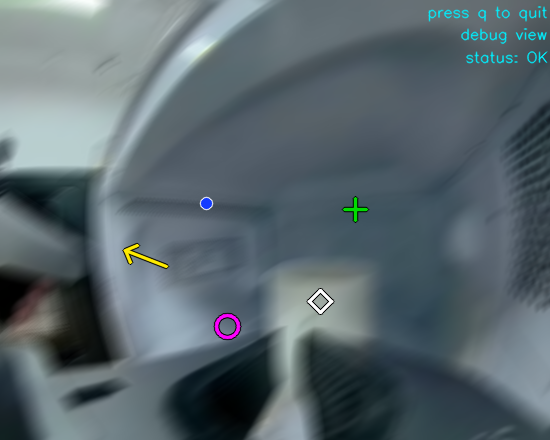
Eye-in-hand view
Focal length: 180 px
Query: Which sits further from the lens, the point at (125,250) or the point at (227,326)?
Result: the point at (227,326)
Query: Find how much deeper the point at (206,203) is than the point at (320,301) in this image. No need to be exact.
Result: about 14 cm
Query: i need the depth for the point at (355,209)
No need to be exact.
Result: about 26 cm
